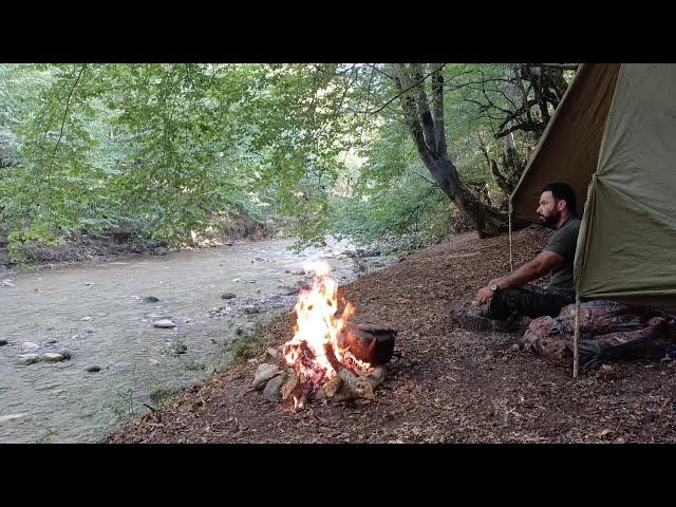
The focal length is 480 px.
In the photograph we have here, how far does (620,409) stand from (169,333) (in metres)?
6.29

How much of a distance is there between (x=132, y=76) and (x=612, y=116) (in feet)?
16.4

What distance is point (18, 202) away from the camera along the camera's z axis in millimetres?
5984

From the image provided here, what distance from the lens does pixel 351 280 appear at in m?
11.0

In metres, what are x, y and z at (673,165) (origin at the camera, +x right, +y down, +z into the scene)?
(2.26, -0.59, 3.26)

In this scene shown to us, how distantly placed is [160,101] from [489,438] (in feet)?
15.3

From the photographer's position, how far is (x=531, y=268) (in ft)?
13.2

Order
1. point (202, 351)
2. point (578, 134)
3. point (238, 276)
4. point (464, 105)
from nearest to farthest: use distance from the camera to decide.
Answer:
1. point (578, 134)
2. point (202, 351)
3. point (464, 105)
4. point (238, 276)

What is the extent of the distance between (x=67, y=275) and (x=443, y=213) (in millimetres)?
10069

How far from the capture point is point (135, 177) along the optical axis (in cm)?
556

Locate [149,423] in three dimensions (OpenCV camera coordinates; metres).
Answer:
(-1.47, 1.32, 3.77)

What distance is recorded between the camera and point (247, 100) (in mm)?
6391

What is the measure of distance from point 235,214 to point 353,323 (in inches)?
717

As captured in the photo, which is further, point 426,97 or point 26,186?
point 426,97

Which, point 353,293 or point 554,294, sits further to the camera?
point 353,293

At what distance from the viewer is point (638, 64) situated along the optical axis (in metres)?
3.50

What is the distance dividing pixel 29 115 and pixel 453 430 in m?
7.94

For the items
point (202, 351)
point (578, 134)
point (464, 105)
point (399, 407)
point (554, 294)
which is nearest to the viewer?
point (399, 407)

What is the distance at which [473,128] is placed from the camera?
1096 cm

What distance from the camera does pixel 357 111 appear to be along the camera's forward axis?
7.30 metres

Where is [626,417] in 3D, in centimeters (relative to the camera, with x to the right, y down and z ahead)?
(168, 95, 281)

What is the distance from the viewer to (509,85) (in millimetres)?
11188

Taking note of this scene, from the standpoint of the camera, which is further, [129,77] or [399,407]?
[129,77]
